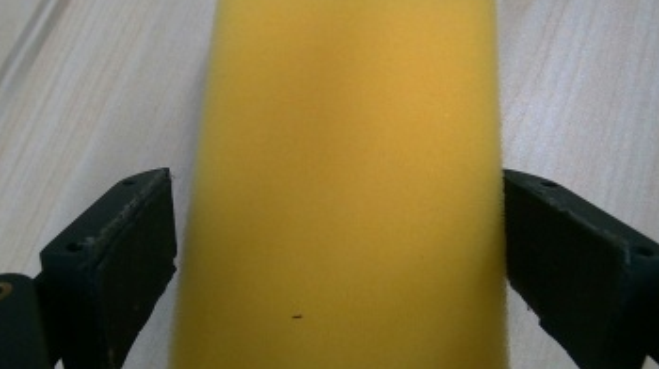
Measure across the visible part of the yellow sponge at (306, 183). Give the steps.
True size: about 6.5 cm
Edges: (194, 183), (499, 183)
Size in pixels = 499 - 194 = 305 px
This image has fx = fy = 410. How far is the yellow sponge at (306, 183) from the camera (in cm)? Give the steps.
Depth = focal length * true size / size in pixels = 410 * 6.5 / 305 = 8.7 cm
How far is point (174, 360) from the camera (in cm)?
8.4
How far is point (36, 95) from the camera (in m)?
0.140
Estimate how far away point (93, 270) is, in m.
0.063
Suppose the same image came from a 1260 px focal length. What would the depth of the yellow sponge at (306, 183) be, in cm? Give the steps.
Depth = focal length * true size / size in pixels = 1260 * 6.5 / 305 = 26.9 cm
